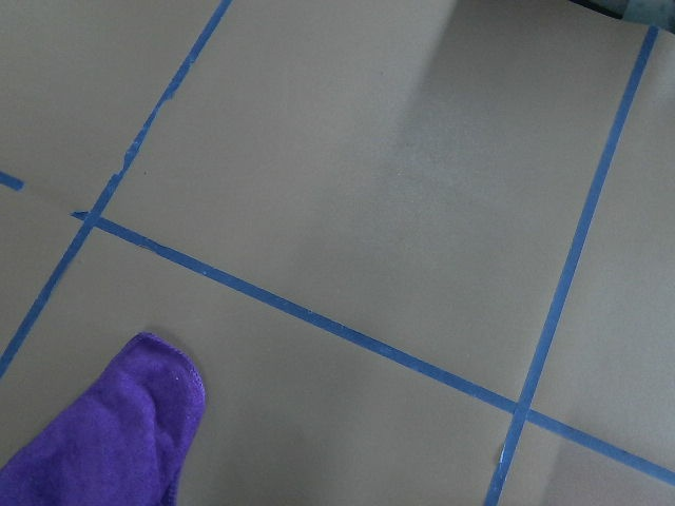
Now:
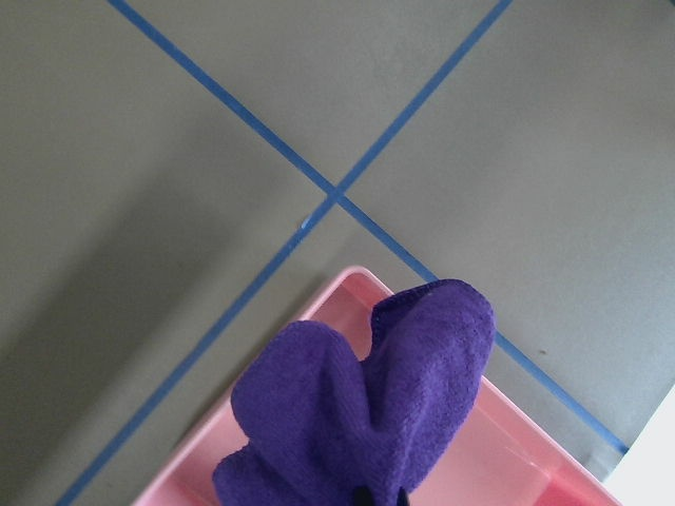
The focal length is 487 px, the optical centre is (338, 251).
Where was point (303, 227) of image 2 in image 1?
[502, 461]
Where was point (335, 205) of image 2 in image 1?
[525, 423]
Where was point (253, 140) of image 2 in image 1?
[417, 382]
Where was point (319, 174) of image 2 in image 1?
[496, 395]
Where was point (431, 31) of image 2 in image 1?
[551, 203]
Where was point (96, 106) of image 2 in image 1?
[254, 401]
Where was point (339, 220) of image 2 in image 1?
[536, 440]
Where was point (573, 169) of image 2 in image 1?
out of view
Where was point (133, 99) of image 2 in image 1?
[287, 381]
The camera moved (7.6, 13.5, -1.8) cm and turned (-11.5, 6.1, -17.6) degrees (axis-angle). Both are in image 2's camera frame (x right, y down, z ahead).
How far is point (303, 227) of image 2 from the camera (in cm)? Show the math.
Same point in image 1: (502, 461)
Lens distortion: small
Without the rotation = (502, 461) rotated by (11.5, -6.1, 17.6) degrees = (388, 379)
Disparity in y = 379 - 227 = 152 px
Pixels from centre = 379 - 251 = 128 px
Depth = (focal length × move down - pixels from centre × move ahead) / disparity = (487 × 13.5 - 128 × (-1.8)) / 152 = (6574.5 - (-230.4)) / 152 = 6804.9 / 152 = 44.8 cm
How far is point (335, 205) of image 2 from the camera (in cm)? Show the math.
Same point in image 1: (525, 423)
Lens distortion: small
Without the rotation = (525, 423) rotated by (11.5, -6.1, 17.6) degrees = (419, 353)
Disparity in y = 353 - 205 = 148 px
Pixels from centre = 353 - 251 = 102 px
Depth = (focal length × move down - pixels from centre × move ahead) / disparity = (487 × 13.5 - 102 × (-1.8)) / 148 = (6574.5 - (-183.6)) / 148 = 6758.1 / 148 = 45.7 cm
